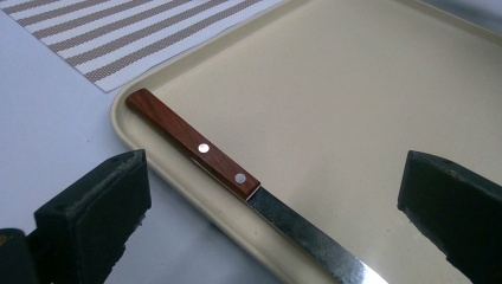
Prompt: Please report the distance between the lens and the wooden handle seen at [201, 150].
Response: Somewhere near 144 mm.

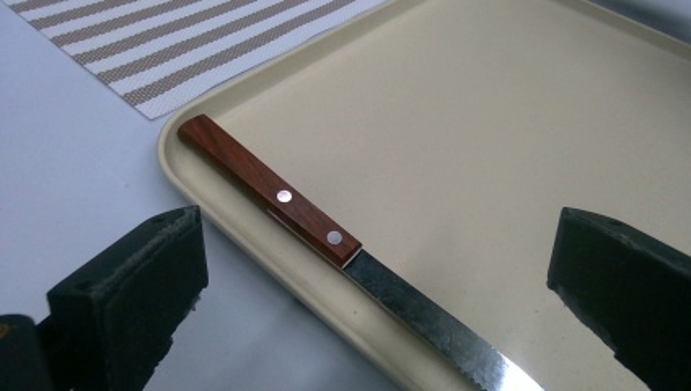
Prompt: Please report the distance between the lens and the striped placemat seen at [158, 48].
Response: Somewhere near 212 mm.

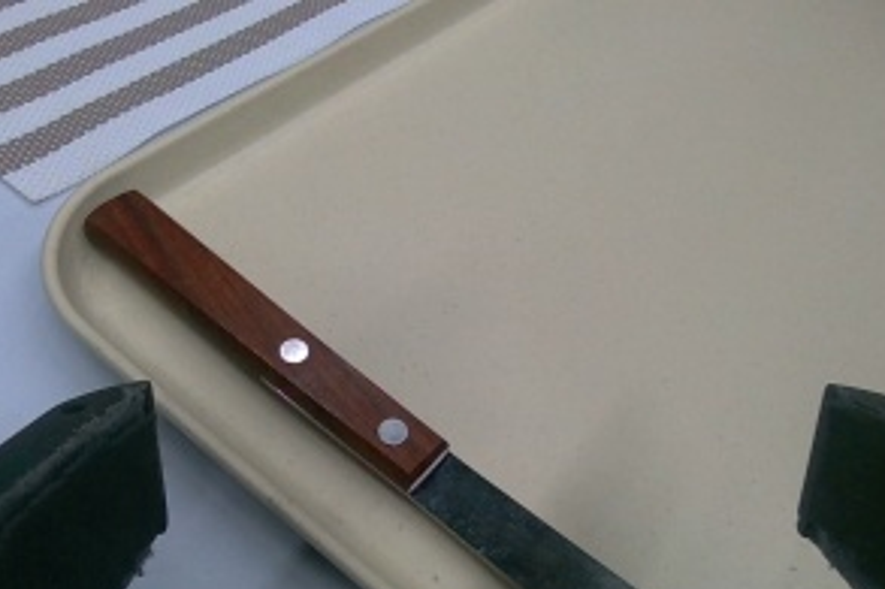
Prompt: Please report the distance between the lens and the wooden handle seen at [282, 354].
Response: Somewhere near 137 mm.

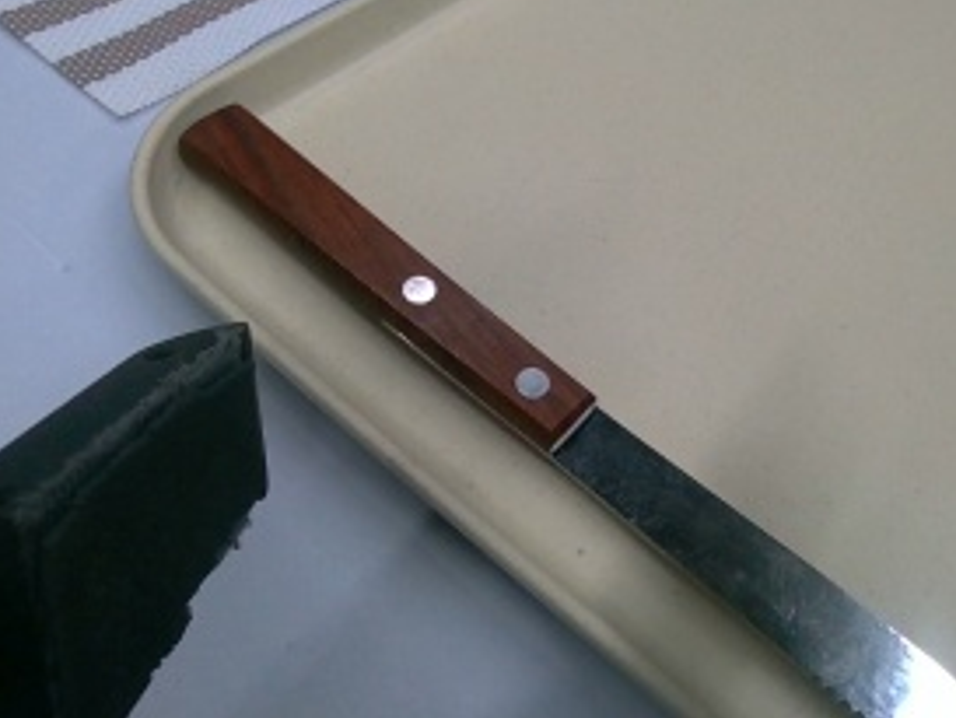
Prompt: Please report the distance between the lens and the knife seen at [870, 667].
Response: Somewhere near 118 mm.

